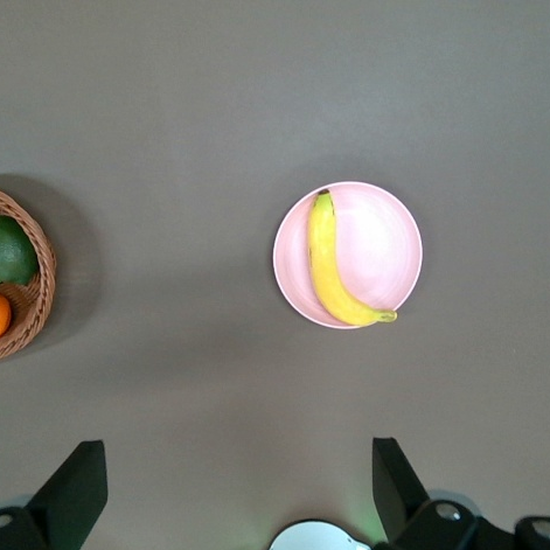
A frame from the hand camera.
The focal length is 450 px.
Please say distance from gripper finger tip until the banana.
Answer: 44.3 cm
